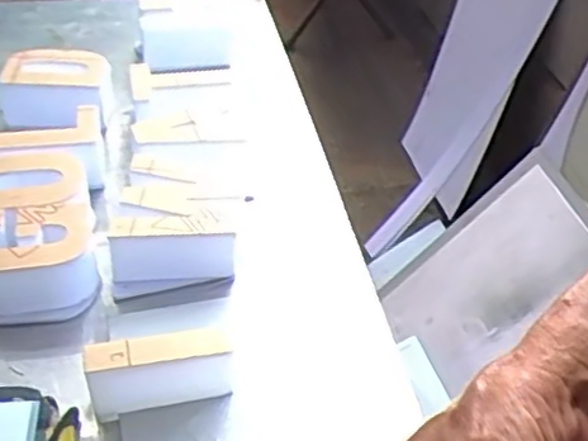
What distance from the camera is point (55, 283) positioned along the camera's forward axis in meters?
0.507

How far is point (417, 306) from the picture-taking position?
1.427 m

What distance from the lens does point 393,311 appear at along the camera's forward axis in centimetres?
145.6

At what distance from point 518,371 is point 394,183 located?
152.6 cm

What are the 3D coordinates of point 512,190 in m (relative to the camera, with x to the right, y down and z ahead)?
(0.379, -0.052, 1.378)

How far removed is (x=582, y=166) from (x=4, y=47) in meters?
0.936

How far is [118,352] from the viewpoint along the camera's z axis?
1.432ft

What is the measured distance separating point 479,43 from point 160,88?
104.4 centimetres

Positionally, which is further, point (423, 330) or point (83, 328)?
point (423, 330)

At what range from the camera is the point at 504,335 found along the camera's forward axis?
4.256 ft

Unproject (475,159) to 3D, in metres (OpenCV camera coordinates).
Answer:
(0.367, -0.124, 1.600)

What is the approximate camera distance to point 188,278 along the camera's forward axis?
534 millimetres

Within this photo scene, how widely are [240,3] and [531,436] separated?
2.067 feet

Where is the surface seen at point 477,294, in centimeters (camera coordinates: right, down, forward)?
(32.0, 13.0, 138.8)

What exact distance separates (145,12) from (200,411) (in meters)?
0.398

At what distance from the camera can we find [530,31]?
56.60 inches

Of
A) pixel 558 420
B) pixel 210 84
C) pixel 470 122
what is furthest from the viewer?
pixel 470 122

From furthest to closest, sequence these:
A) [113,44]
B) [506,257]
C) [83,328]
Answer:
[506,257] → [113,44] → [83,328]

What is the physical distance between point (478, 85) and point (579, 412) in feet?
4.256

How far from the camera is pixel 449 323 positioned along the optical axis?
4.520ft

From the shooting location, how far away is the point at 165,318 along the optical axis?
20.24 inches

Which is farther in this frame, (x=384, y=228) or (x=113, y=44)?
(x=384, y=228)

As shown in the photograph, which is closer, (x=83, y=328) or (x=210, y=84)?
(x=83, y=328)
